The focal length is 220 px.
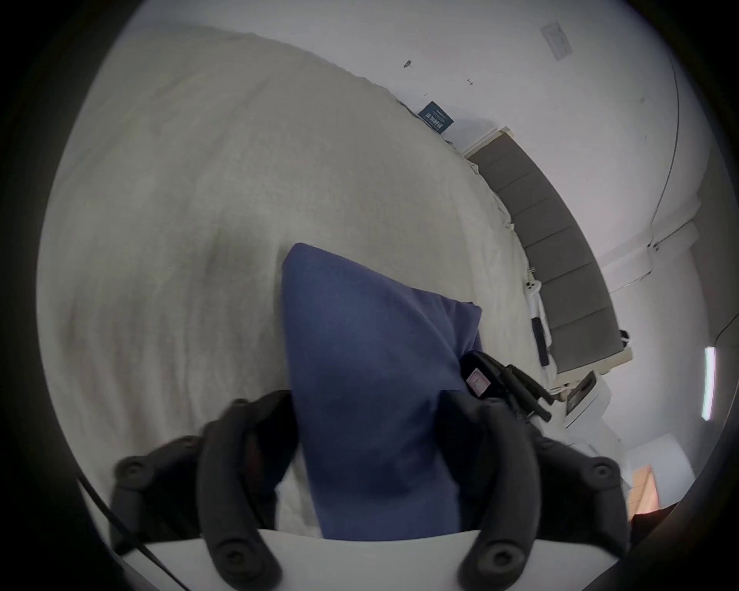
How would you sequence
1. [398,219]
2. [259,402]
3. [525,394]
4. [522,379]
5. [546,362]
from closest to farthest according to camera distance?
[259,402] → [525,394] → [522,379] → [398,219] → [546,362]

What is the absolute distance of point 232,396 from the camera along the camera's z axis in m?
0.083

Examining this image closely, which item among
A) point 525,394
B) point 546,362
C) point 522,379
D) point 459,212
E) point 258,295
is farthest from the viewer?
point 546,362

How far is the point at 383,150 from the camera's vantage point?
0.284 m

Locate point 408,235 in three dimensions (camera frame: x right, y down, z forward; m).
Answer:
(0.042, -0.068, 0.236)

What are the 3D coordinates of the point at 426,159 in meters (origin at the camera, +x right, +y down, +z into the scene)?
(0.124, -0.302, 0.410)

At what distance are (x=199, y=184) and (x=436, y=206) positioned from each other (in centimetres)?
32.3

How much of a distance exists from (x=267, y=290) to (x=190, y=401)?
0.072m

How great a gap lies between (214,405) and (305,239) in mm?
117

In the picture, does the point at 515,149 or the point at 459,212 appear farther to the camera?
the point at 515,149

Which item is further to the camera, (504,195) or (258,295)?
(504,195)

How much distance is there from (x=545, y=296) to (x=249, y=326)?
2.837ft

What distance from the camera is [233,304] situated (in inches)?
3.92

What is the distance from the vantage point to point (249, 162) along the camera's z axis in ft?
0.432

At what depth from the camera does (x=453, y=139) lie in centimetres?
94.2

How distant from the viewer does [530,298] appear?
0.570 meters

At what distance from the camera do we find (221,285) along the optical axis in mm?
98

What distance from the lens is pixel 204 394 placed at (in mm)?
74

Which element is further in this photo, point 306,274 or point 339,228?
point 339,228

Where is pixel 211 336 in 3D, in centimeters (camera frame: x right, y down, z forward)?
(-7.7, 2.0, 8.6)

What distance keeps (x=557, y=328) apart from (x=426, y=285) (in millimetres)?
691

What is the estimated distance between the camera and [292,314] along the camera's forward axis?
0.112 metres

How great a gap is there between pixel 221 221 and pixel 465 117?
4.177 ft
